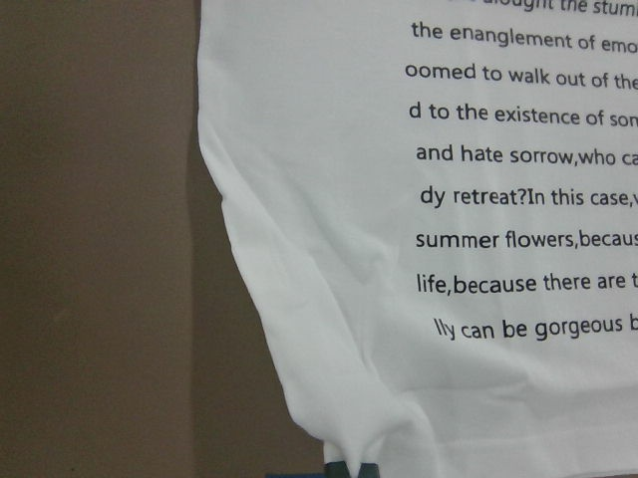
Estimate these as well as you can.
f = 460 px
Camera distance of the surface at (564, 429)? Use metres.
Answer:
Approx. 0.231 m
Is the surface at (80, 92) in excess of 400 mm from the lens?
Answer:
No
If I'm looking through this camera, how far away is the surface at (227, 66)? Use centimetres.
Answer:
Approx. 22.8 cm
